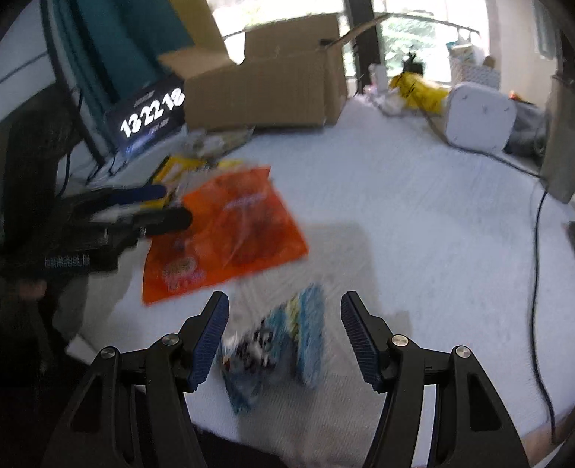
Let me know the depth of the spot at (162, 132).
48.9 centimetres.
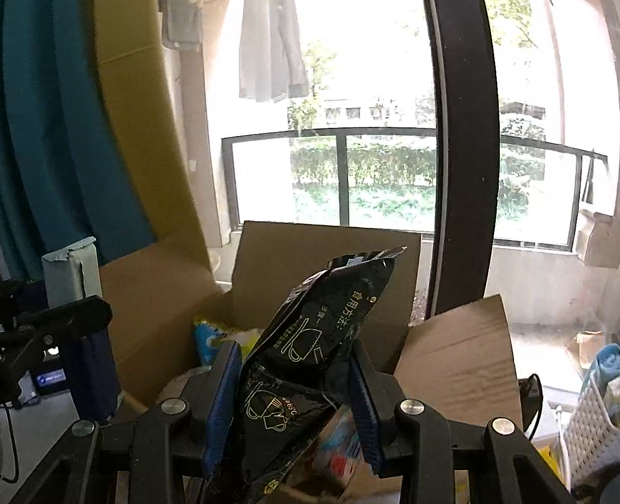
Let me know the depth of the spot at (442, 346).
26.1 centimetres.
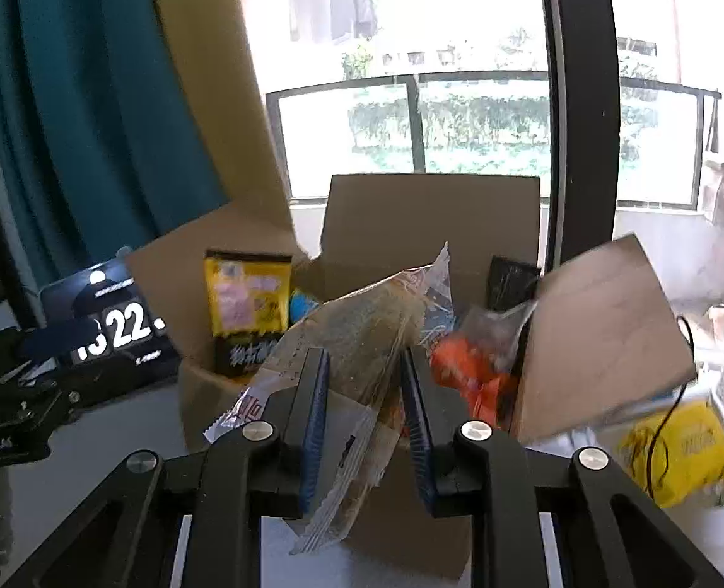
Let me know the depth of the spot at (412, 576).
23.4 centimetres.
